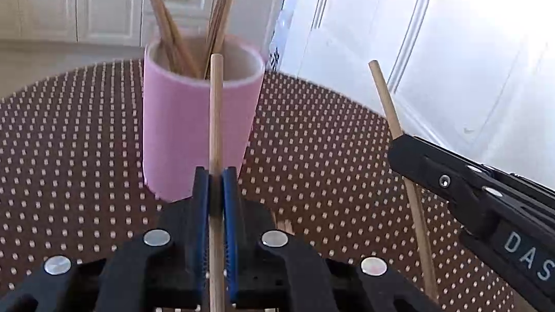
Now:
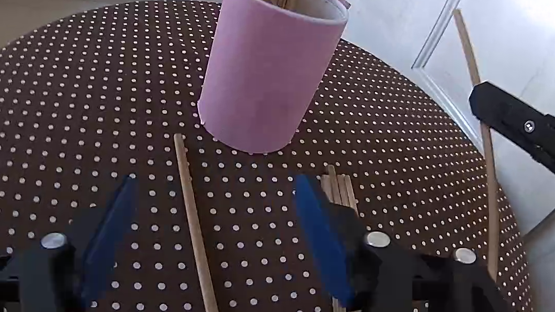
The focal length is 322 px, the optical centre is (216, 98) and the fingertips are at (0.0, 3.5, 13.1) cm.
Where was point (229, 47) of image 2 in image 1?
[152, 118]
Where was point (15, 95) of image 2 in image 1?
out of view
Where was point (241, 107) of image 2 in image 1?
[170, 169]
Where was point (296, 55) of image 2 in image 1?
[207, 119]
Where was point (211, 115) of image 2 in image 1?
[150, 175]
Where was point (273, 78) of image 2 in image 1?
[192, 142]
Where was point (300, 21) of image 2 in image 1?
[204, 88]
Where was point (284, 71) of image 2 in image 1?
[200, 134]
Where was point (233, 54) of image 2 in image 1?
[155, 124]
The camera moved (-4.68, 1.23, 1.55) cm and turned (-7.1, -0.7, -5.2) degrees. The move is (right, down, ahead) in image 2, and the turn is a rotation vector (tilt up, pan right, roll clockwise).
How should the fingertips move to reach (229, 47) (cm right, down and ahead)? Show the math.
Same point in image 1: (152, 118)
Lens distortion: small
Corrected for the turn = (152, 118) rotated by (7.1, 0.7, 5.2) degrees = (156, 72)
Shift in x = 156 - 229 = -73 px
Pixels from centre = 156 - 216 = -60 px
Depth = (focal length * move right - pixels from centre * move ahead) / shift = (322 * (-4.68) - (-60) * 1.55) / (-73) = (-1506.96 - (-93)) / (-73) = -1413.96 / (-73) = 19.4 cm
Right of the camera = (x - centre x) * depth / focal length = (229 - 216) * 19.4 / 322 = 0.8 cm
Down from the camera = (y - centre y) * depth / focal length = (47 - 98) * 19.4 / 322 = -3.1 cm
Offset = (right, down, depth) - fingertips = (0.8, -3.1, 19.4) - (0.0, 3.5, 13.1) = (0.8, -6.6, 6.3) cm
Is that point where the fingertips would close? no
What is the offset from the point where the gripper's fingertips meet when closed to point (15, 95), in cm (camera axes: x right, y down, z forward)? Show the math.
Same point in image 1: out of view, so can't triangulate
Depth ≈ 21.2 cm
Right of the camera ≈ -15.4 cm
Down from the camera ≈ -0.2 cm
Offset = (right, down, depth) - fingertips = (-15.4, -0.2, 21.2) - (0.0, 3.5, 13.1) = (-15.4, -3.7, 8.1) cm
Is that point where the fingertips would close? no
